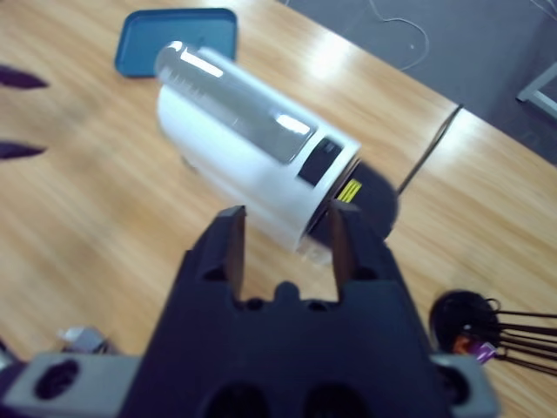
How far does the camera sit from the spot at x=83, y=301? Report lengths in millimeters. A rough figure will do.
About 400 millimetres

Camera distance of the spot at x=497, y=82? Report lengths in millimeters. A rough figure will do.
About 1433 millimetres

Which is nearest the camera out of the spot at x=536, y=66 and the spot at x=361, y=192?
The spot at x=361, y=192

i need the depth for the spot at x=32, y=186
Report lengths in millimeters. A rough figure will do.
About 446 millimetres

